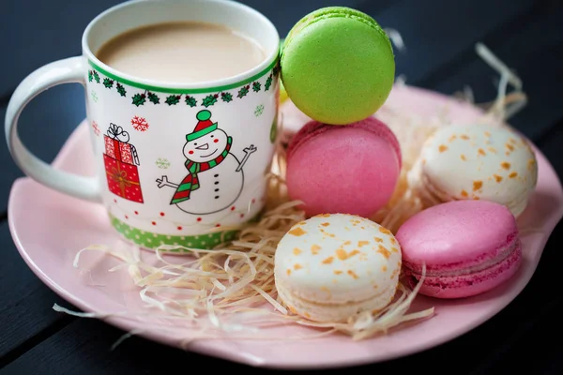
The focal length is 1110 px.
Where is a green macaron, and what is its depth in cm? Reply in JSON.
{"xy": [338, 65], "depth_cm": 44.4}
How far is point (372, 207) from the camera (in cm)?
48.0
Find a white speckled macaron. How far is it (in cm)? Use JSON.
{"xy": [337, 267], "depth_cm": 42.3}
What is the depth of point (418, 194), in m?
0.505
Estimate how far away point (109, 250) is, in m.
0.471
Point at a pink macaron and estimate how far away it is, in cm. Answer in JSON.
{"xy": [461, 247], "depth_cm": 43.6}
